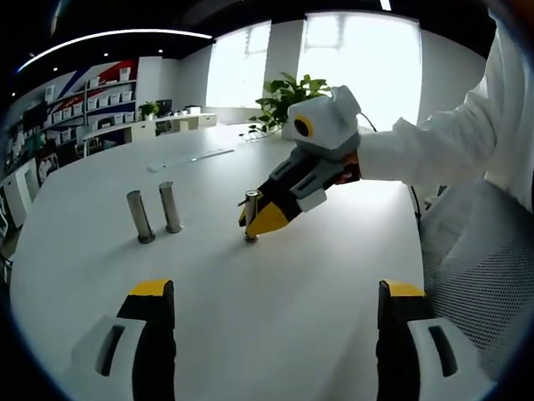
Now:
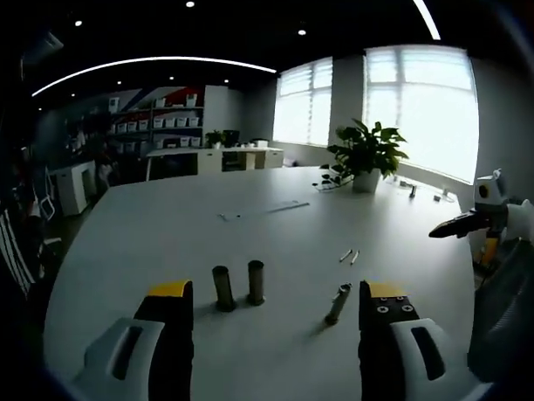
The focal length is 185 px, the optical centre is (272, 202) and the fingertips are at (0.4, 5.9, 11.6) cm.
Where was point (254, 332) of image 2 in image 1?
[172, 257]
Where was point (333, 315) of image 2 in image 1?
[251, 235]
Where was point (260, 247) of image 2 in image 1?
[183, 190]
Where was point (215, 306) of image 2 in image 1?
[137, 240]
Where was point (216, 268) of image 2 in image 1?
[130, 195]
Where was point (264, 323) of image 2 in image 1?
[183, 247]
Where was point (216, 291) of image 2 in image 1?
[135, 225]
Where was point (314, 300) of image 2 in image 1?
[232, 224]
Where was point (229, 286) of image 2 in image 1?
[145, 215]
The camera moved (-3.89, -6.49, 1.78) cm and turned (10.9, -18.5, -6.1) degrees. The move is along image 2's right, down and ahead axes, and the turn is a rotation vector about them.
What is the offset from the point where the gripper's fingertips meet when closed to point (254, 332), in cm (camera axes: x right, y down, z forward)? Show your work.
Same point in image 1: (172, 257)
Lens distortion: too large to triangulate
Depth ~ 18.0 cm
Right of the camera ~ -2.2 cm
Down from the camera ~ 15.4 cm
Offset = (right, down, depth) - fingertips = (-2.2, 15.4, 18.0) - (0.4, 5.9, 11.6) = (-2.6, 9.5, 6.4) cm
If I closed now, would that point be between the fingertips? no
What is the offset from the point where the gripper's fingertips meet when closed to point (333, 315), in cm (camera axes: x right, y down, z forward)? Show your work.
Same point in image 1: (251, 235)
Lens distortion: too large to triangulate
Depth ~ 18.8 cm
Right of the camera ~ 7.5 cm
Down from the camera ~ 13.9 cm
Offset = (right, down, depth) - fingertips = (7.5, 13.9, 18.8) - (0.4, 5.9, 11.6) = (7.1, 8.0, 7.2) cm
If I closed now, would that point be between the fingertips? no
